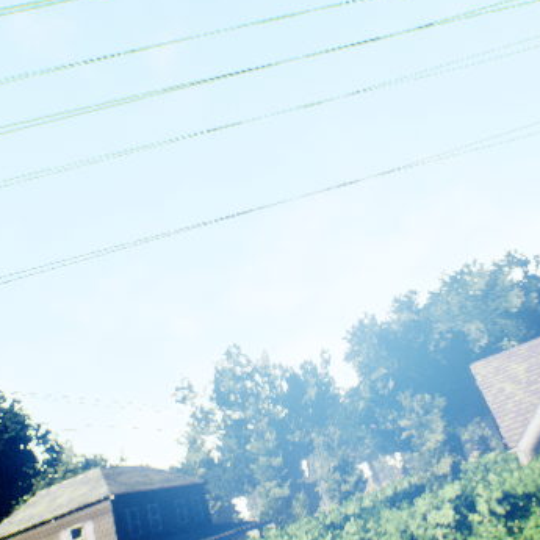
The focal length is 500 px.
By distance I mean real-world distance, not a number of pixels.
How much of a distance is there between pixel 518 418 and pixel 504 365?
14.0ft

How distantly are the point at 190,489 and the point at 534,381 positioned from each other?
25088 mm

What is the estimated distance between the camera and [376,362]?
5602 centimetres

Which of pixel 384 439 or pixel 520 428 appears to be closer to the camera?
pixel 520 428

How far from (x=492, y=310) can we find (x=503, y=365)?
144ft

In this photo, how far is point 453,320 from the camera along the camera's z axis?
218 feet

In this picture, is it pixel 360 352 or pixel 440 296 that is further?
pixel 440 296

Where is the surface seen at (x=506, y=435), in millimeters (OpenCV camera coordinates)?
(9865, 6976, 19516)

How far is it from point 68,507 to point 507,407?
25.2 meters

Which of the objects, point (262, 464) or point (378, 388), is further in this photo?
point (262, 464)

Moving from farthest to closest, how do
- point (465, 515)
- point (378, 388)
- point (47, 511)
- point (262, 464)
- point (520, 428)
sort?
point (262, 464), point (378, 388), point (47, 511), point (520, 428), point (465, 515)

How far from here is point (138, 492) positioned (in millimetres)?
30324

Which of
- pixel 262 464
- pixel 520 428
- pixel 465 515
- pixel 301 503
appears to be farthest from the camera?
pixel 262 464

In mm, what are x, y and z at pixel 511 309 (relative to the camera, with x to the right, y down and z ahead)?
(31533, 5386, 62216)

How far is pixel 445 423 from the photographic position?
32.2m

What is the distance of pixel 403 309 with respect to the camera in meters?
60.6

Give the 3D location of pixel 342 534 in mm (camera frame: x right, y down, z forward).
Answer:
(1802, 6546, 11725)

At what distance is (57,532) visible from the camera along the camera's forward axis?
29473mm

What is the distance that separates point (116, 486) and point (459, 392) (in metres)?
46.6

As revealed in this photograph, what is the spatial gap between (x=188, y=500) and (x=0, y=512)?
98.5 ft

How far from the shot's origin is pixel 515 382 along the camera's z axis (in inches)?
875

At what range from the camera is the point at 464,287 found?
71763 mm

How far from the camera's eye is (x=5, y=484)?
52.9 m
